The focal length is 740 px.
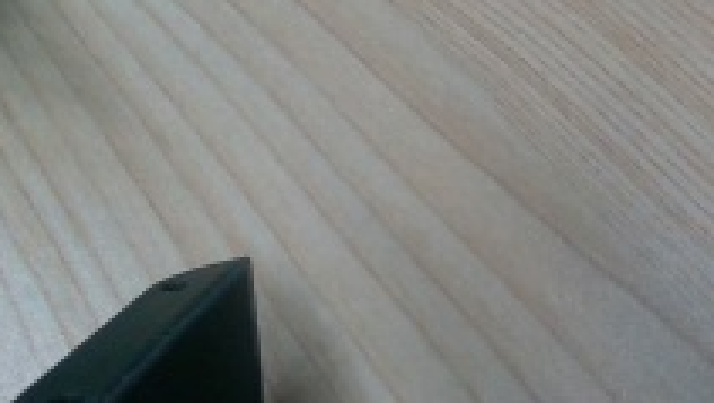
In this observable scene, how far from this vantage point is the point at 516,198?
0.115 m

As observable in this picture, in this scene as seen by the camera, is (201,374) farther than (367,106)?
No

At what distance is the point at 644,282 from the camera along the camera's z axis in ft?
0.342

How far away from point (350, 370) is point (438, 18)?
0.069m

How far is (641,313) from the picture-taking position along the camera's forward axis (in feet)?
0.334

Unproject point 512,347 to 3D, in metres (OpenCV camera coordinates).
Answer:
(0.022, 0.021, 0.102)

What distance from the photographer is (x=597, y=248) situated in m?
0.109

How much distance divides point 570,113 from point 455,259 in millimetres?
34

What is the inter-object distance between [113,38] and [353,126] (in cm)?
5.0

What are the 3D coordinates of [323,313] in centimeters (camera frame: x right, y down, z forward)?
(-0.5, 1.7, 11.0)

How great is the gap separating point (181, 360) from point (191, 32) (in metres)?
0.086

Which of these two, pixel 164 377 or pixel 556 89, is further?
pixel 556 89

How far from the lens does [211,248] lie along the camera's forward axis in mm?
119

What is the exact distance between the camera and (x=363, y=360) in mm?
105

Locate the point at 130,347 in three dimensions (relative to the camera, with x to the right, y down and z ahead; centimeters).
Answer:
(-2.0, 1.3, 7.1)

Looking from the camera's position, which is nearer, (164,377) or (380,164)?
(164,377)

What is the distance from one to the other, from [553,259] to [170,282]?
2.17 inches

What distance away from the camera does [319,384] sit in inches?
4.09

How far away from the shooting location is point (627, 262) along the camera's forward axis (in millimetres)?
106

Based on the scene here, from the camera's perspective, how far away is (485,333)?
0.341 ft
